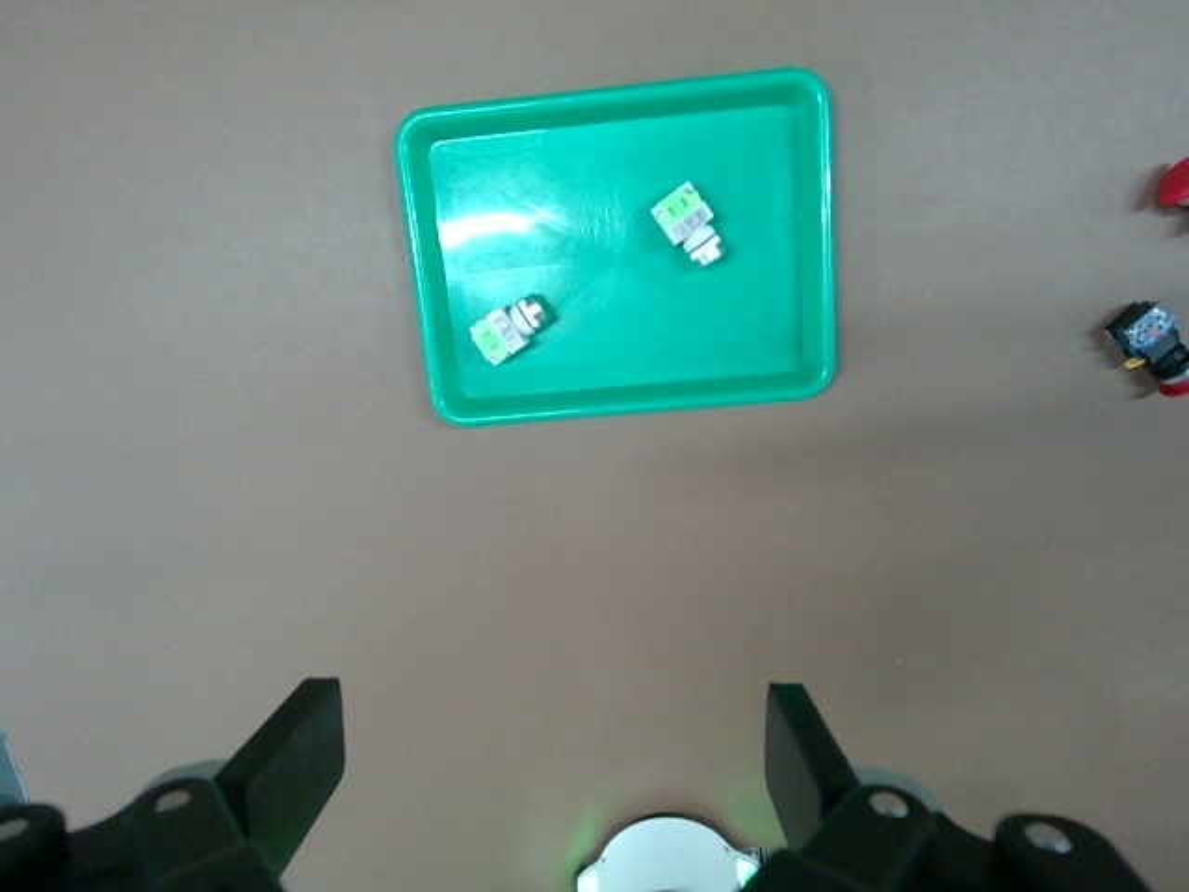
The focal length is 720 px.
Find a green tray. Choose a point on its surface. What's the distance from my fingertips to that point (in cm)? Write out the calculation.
Where the fingertips would meet: at (555, 726), depth ≈ 16.4 cm
Green tray: at (530, 194), depth ≈ 58.8 cm
Ahead = object depth - fingertip depth = 58.8 - 16.4 = 42.4 cm
Right of the fingertips ≈ -4.7 cm
Down from the fingertips ≈ -27.5 cm
Distance = √(ahead² + right² + down²) = √(42.4² + (-4.7)² + (-27.5)²) = 50.8 cm
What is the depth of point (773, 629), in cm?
67.5
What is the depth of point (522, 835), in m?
0.74
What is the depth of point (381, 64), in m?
0.57
